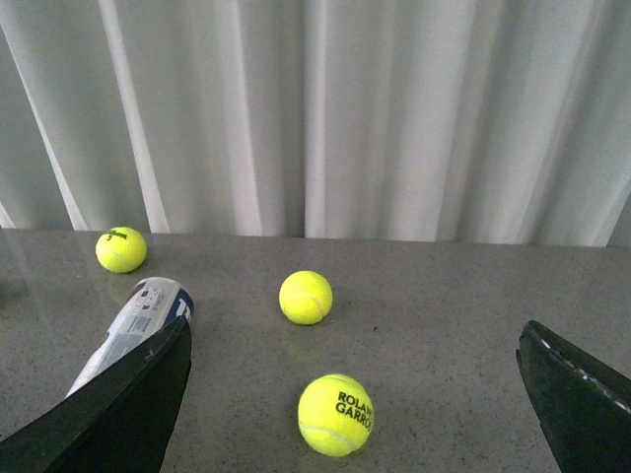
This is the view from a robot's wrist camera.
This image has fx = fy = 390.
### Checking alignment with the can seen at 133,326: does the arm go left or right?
left

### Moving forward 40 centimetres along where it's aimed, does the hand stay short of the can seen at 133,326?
No

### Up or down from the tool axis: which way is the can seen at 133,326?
Down

